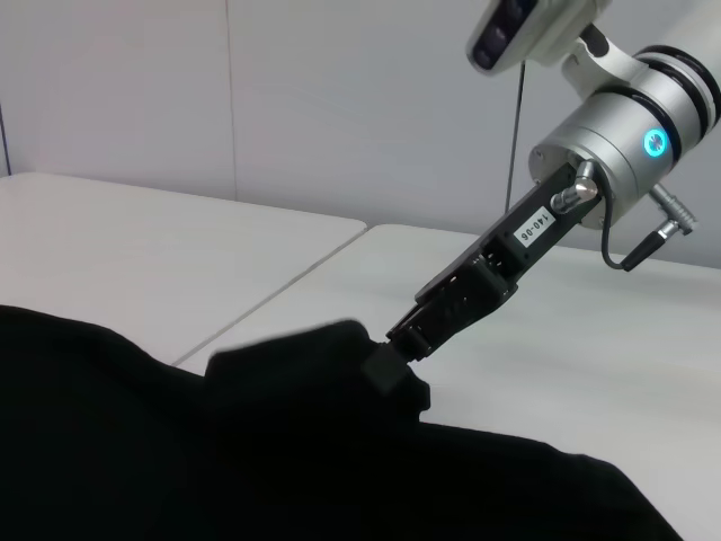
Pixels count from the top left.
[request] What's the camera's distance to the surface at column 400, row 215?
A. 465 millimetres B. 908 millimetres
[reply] B
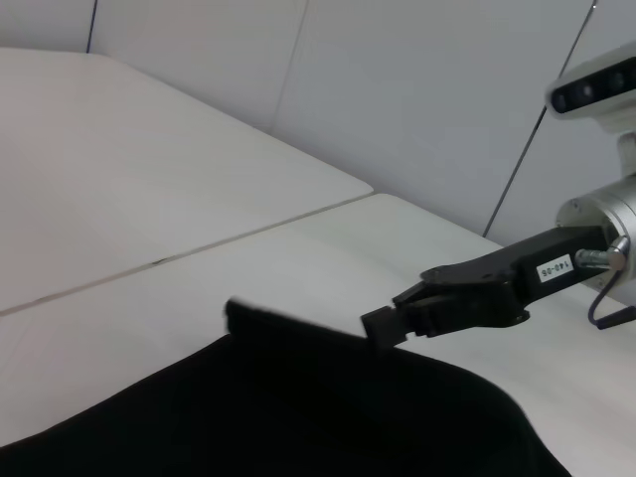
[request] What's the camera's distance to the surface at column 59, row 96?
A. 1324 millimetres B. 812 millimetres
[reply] B
